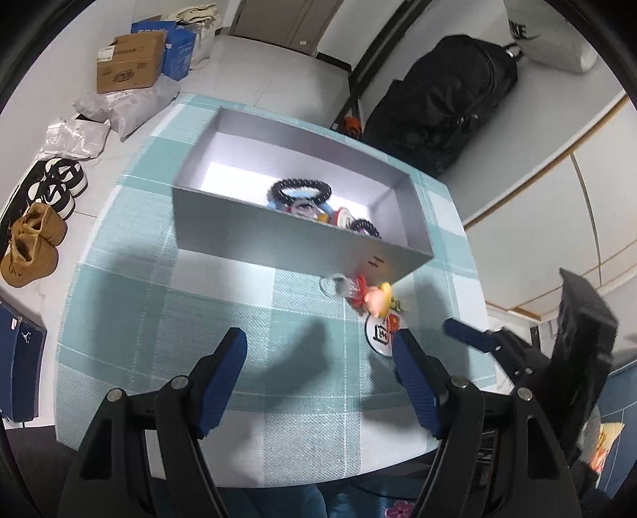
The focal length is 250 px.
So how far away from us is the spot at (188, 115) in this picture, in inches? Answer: 8.3 inches
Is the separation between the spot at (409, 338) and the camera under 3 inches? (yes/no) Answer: no
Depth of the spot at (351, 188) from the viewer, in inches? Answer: 9.2 inches
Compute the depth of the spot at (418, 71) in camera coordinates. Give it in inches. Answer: 15.3 inches
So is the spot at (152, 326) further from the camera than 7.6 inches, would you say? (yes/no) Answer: no
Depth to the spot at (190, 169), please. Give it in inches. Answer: 5.1 inches
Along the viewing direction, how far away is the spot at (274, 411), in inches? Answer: 5.4 inches
